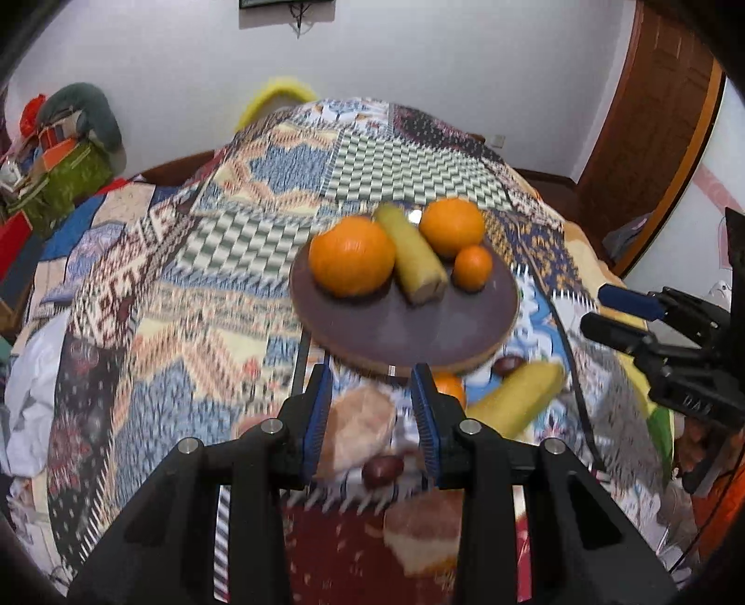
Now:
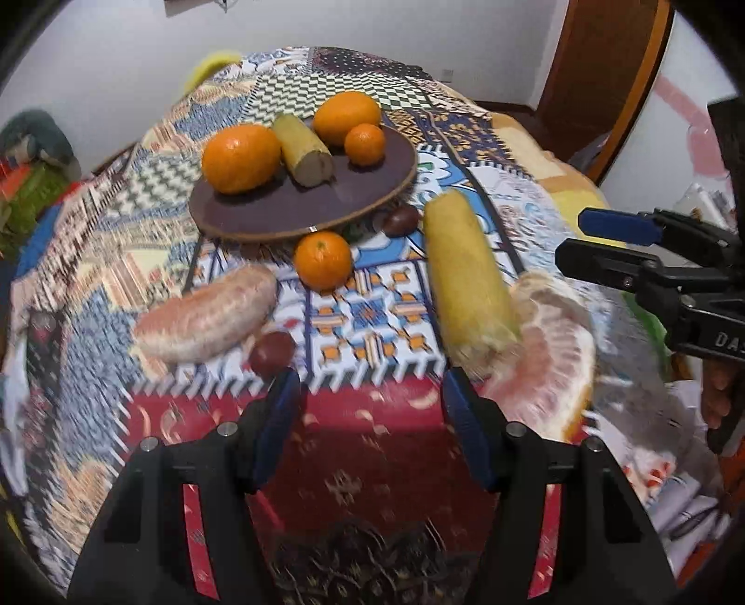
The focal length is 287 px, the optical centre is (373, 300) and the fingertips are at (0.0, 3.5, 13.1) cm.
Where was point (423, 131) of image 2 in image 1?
[513, 247]
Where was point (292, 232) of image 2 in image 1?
[411, 367]
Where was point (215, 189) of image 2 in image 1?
[321, 285]
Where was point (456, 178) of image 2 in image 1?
[543, 313]
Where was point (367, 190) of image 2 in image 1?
[477, 327]
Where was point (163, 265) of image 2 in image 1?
[261, 359]
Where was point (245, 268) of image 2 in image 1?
[363, 391]
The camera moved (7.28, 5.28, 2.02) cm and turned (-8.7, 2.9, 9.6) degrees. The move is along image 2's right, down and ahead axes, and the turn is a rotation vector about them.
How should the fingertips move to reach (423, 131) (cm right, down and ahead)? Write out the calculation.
In image 1: (513, 247)
Lens distortion: too large to triangulate
Depth: about 26.4 cm
Right of the camera: about 5.4 cm
Down from the camera: about -18.0 cm
Offset = (right, down, depth) - fingertips = (5.4, -18.0, 26.4) - (0.0, 3.5, 13.1) = (5.4, -21.5, 13.3) cm
Between the fingers? no
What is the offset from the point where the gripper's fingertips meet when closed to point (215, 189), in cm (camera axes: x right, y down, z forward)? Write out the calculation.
In image 1: (321, 285)
Lens distortion: too large to triangulate
Depth: about 19.1 cm
Right of the camera: about -12.6 cm
Down from the camera: about -8.8 cm
Offset = (right, down, depth) - fingertips = (-12.6, -8.8, 19.1) - (0.0, 3.5, 13.1) = (-12.6, -12.3, 6.0) cm
Between the fingers? no
